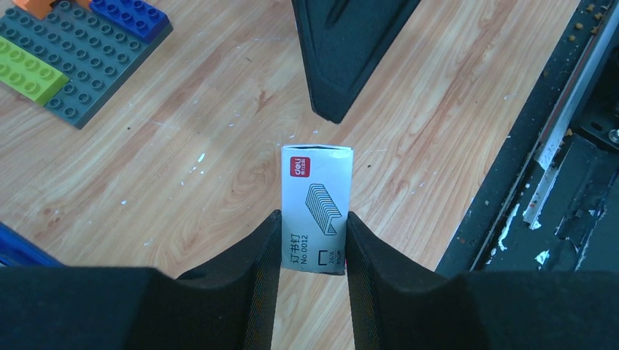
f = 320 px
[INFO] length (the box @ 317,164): 5.5 centimetres.
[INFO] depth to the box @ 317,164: 13.0 centimetres.
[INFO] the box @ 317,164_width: 2.8 centimetres.
